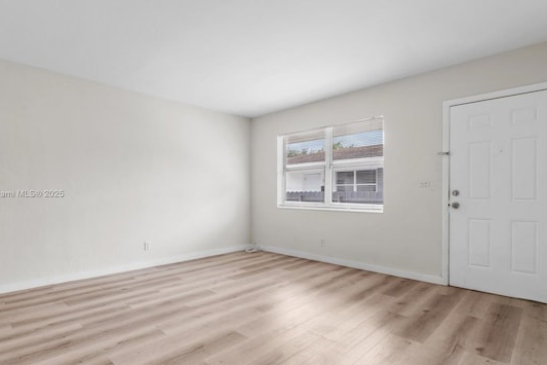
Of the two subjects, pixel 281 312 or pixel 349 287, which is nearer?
pixel 281 312

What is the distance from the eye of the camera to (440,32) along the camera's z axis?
296 cm

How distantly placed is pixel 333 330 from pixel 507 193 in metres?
2.48

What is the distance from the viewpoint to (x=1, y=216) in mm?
3216

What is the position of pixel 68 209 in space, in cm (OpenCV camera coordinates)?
(-266, 35, 370)

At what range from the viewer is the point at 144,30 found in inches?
110

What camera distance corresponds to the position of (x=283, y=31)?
9.38 ft

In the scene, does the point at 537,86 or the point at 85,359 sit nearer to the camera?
the point at 85,359

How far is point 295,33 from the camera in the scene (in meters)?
2.90

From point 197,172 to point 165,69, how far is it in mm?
1940

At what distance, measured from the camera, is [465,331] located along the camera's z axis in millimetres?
2437

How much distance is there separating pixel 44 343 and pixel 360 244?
3847 mm

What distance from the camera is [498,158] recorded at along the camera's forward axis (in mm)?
3381

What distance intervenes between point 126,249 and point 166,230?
0.67 meters

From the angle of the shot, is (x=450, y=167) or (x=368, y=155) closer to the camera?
(x=450, y=167)

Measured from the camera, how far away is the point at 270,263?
473 centimetres

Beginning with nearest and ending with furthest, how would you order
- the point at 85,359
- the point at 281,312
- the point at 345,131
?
1. the point at 85,359
2. the point at 281,312
3. the point at 345,131

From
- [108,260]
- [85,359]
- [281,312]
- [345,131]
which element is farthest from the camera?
[345,131]

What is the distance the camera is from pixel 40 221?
347 centimetres

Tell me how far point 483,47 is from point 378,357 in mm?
3259

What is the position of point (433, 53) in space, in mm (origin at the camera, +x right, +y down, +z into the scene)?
(1754, -1406, 3405)

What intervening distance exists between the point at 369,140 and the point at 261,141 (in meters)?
2.20

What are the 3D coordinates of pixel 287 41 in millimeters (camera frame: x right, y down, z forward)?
(138, -1410, 3050)
